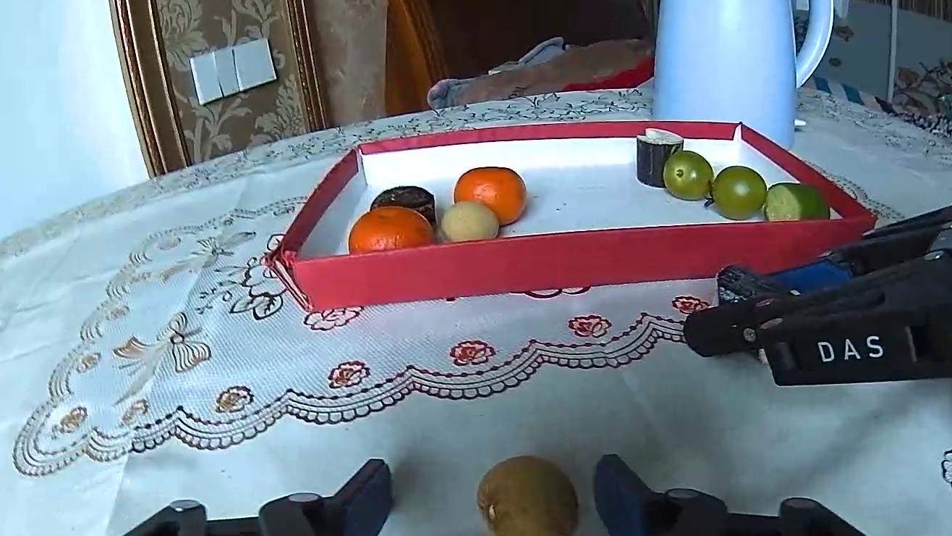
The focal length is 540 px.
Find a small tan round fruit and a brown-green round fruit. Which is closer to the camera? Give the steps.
Small tan round fruit: pixel (528, 500), depth ≈ 14.0 cm
Brown-green round fruit: pixel (737, 190), depth ≈ 29.7 cm
Comparison: 14.0 < 29.7
Closer: small tan round fruit
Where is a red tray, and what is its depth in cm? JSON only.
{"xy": [564, 164], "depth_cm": 40.4}
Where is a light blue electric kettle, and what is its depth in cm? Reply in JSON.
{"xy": [729, 63], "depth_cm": 41.1}
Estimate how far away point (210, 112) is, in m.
0.819
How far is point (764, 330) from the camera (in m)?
0.148
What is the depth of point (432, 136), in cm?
39.4
